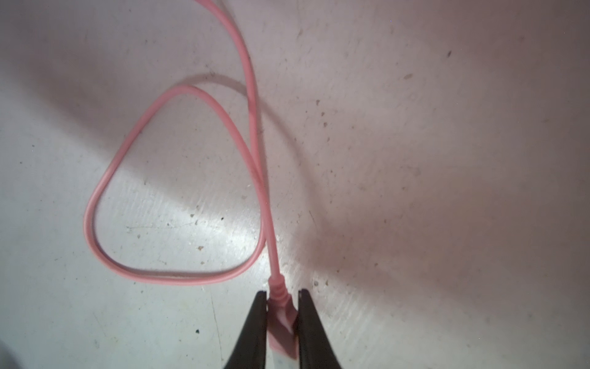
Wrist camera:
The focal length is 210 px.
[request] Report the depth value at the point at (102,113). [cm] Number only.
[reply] 13.6
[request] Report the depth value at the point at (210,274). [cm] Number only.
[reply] 13.5
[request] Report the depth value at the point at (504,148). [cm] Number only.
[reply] 9.4
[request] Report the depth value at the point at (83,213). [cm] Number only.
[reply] 15.0
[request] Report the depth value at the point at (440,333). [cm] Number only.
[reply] 11.0
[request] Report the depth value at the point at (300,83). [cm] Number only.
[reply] 10.9
